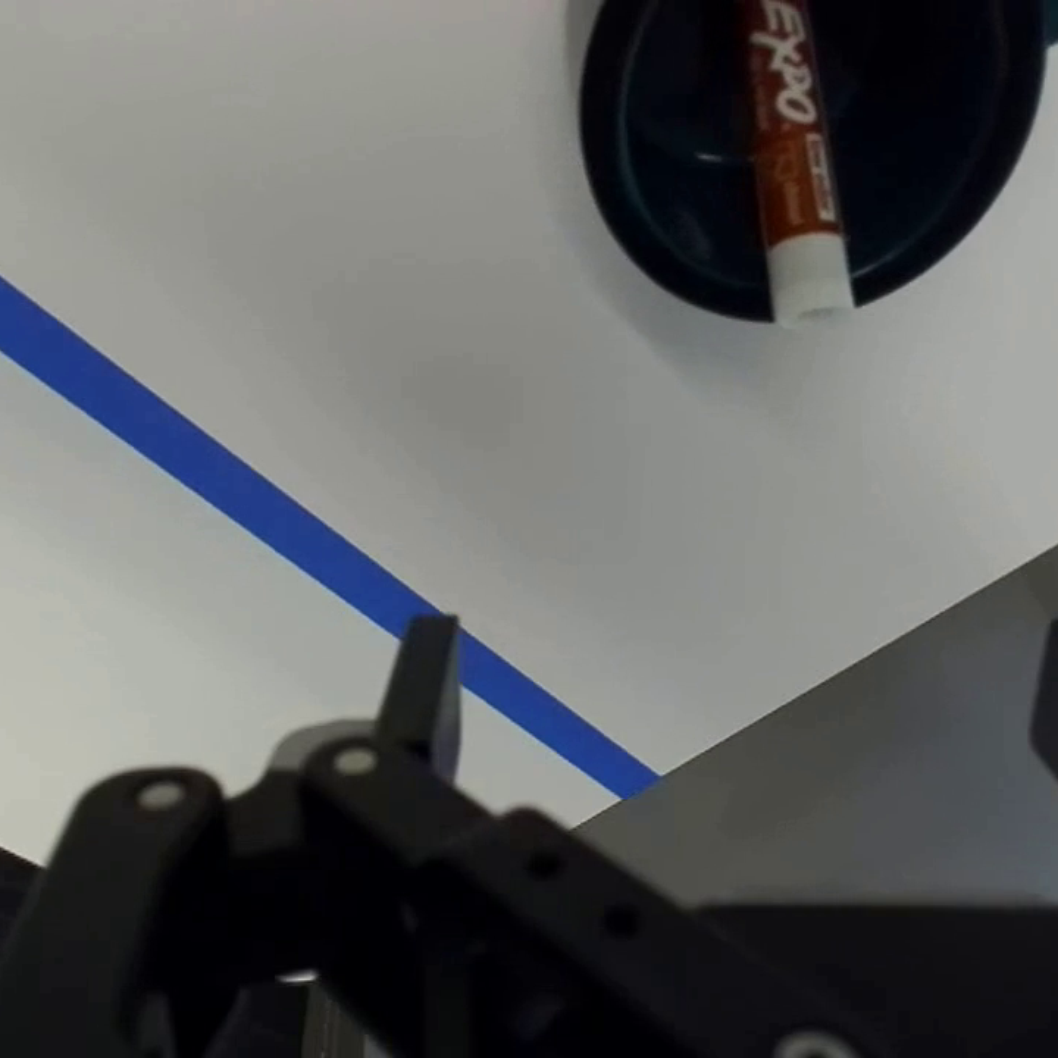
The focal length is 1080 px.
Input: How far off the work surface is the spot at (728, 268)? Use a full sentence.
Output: Relative to the work surface, the height of the spot at (728, 268) is 3.4 inches.
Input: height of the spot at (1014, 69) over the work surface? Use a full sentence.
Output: Relative to the work surface, the height of the spot at (1014, 69) is 3.5 inches.
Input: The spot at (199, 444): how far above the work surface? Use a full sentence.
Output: Measured up from the work surface, the spot at (199, 444) is at 0.0 inches.
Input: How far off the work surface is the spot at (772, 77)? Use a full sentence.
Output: Measured up from the work surface, the spot at (772, 77) is at 2.7 inches.
